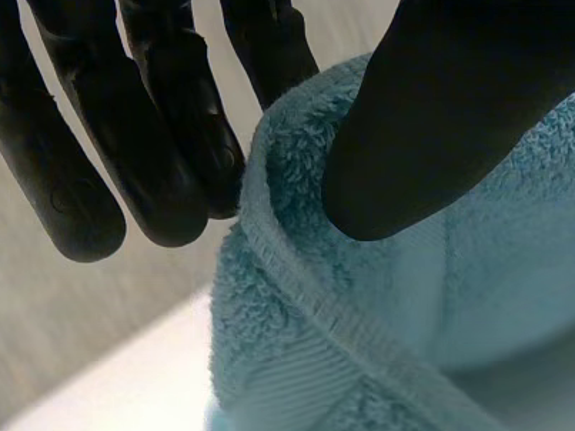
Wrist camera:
Give me the depth of the spot at x=229, y=87.
A. 68.6 cm B. 35.6 cm
A
Please estimate how far the spot at x=154, y=266 lies from the spot at x=210, y=4.
A. 31.9 cm B. 45.4 cm
A
Determine the distance from the spot at x=229, y=87 to the spot at x=96, y=281.
A. 17.0 cm B. 28.8 cm C. 48.6 cm D. 82.0 cm
B
Measured from the camera, is the spot at x=151, y=406 farther than the spot at x=96, y=281?
A. No B. Yes
A
